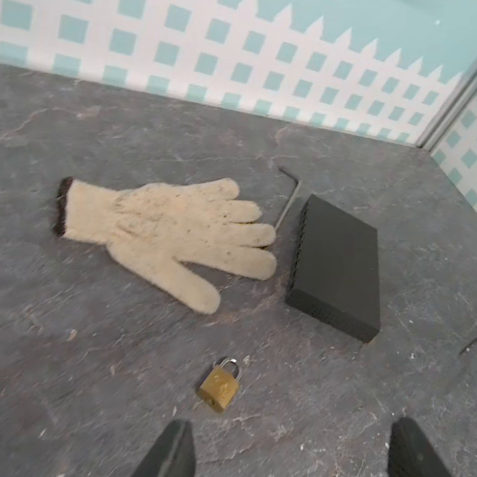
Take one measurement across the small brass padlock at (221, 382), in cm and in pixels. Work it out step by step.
Real span ≈ 4.5 cm
Edges: (207, 403), (238, 361)
Apparent span = √((238 − 207)² + (403 − 361)²) = 52 px
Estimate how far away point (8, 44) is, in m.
0.527
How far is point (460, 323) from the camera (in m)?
0.567
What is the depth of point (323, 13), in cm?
67.6
